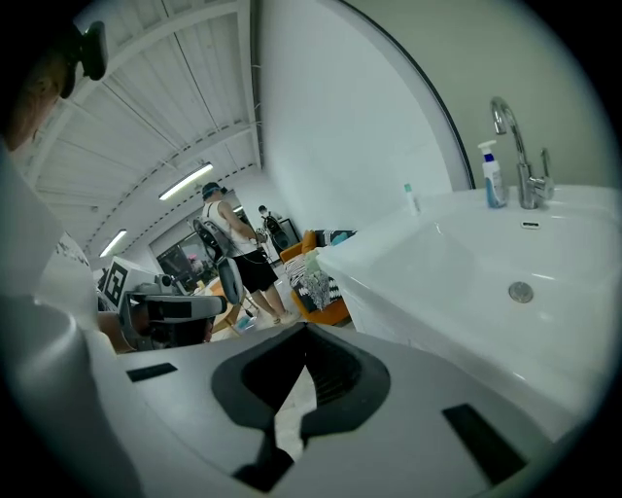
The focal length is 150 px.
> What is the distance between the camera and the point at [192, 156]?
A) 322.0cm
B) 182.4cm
B
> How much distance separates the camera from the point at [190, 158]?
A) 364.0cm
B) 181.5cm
B
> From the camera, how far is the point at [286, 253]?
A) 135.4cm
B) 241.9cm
B
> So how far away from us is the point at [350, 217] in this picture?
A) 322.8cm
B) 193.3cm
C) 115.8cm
C
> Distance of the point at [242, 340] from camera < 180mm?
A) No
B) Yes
B
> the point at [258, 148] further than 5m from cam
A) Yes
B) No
B
